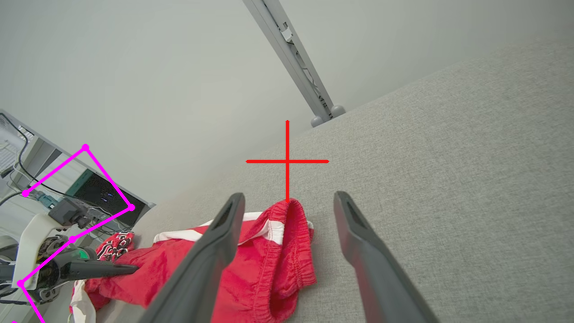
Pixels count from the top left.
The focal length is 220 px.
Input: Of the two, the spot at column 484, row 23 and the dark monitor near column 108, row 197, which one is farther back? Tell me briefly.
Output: That's the dark monitor near column 108, row 197.
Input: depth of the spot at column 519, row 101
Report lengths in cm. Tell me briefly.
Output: 22.2 centimeters.
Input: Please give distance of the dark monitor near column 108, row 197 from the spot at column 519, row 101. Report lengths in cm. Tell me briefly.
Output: Just about 213.1 centimeters.
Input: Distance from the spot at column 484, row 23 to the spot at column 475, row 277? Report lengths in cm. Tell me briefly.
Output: 63.4 centimeters
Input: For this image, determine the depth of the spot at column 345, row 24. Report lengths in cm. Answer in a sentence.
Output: The camera is 52.8 centimeters from the spot at column 345, row 24.
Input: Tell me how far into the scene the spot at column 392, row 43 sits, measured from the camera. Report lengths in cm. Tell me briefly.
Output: Somewhere near 54.5 centimeters.
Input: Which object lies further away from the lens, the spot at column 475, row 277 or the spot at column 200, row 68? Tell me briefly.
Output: the spot at column 200, row 68
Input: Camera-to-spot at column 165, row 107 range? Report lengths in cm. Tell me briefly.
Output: It's about 73.4 centimeters away.
